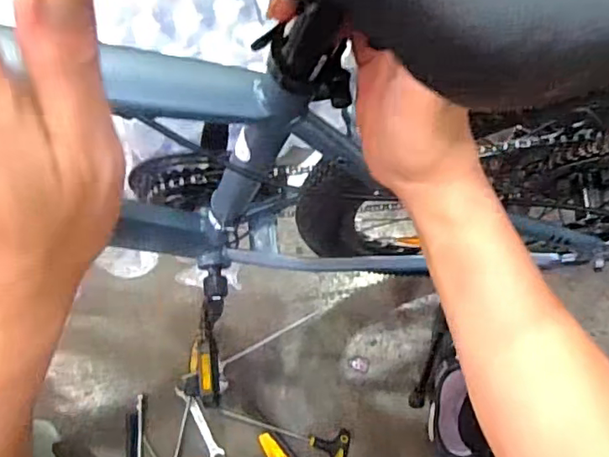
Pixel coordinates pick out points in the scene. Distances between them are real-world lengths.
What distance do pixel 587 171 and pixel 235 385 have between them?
0.59 meters

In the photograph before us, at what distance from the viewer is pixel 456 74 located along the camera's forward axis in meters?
0.22

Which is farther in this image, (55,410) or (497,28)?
(55,410)

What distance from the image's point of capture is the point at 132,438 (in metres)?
0.86

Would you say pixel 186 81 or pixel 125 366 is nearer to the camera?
pixel 186 81

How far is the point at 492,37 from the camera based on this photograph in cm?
19.4

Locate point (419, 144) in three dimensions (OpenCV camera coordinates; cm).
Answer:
(5.5, -3.8, 27.7)

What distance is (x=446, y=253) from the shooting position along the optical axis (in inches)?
12.21

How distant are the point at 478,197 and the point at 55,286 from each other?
205 millimetres

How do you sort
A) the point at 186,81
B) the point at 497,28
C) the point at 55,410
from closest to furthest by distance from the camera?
the point at 497,28 < the point at 186,81 < the point at 55,410

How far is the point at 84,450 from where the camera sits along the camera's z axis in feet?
2.86

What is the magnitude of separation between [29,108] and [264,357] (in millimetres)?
773

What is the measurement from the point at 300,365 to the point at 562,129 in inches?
20.57

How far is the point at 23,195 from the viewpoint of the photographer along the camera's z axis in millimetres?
190

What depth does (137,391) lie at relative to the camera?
3.009 feet

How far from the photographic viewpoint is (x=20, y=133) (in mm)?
186

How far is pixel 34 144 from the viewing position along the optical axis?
7.45 inches

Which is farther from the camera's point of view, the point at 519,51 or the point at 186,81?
the point at 186,81

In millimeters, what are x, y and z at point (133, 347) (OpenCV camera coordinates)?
(-285, 204, 940)

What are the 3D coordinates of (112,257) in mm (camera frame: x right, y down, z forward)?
(-315, 55, 954)

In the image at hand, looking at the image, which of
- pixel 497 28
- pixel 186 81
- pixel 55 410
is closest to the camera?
pixel 497 28

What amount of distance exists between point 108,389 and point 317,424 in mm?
351

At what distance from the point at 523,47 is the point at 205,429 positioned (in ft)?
2.61
